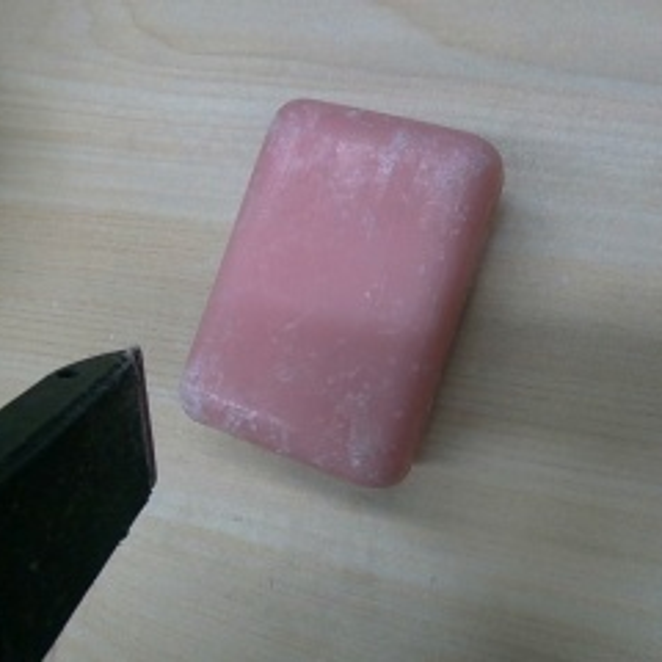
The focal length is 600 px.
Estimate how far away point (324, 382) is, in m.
0.120
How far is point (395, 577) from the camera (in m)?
0.142
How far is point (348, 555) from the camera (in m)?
0.145
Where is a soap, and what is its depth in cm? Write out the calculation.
Pixel: (351, 288)
Opposite edges: (287, 454), (399, 119)
Span in the image = sqrt((399 - 287)^2 + (454 - 119)^2) = 353 px
Physical span ≈ 7.3 cm
Distance from the camera = focal length * physical span / span in the image = 600 * 7.3 / 353 = 12.4 cm
